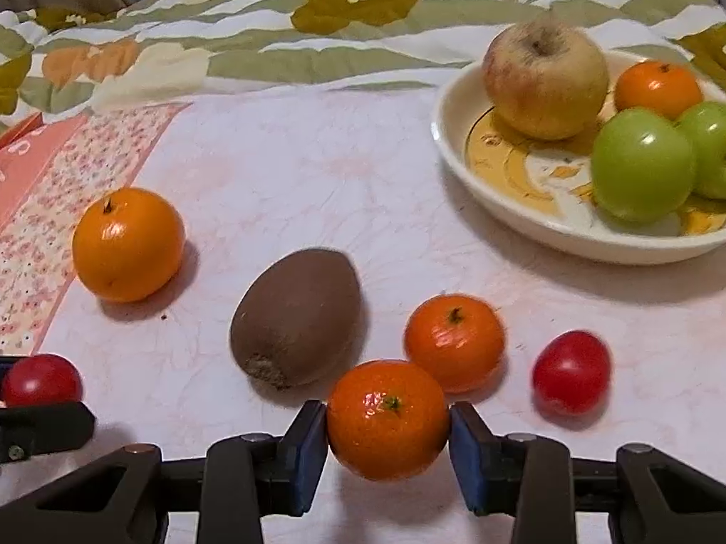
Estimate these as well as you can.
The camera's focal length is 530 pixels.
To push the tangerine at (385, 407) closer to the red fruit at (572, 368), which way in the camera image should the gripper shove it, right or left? Right.
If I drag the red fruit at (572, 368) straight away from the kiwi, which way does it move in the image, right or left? Right.
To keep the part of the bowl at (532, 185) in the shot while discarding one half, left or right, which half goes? Left.
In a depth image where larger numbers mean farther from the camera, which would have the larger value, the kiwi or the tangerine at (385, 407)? The kiwi.
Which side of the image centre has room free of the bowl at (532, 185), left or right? Left.
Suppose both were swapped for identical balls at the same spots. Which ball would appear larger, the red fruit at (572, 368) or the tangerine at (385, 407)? The tangerine.
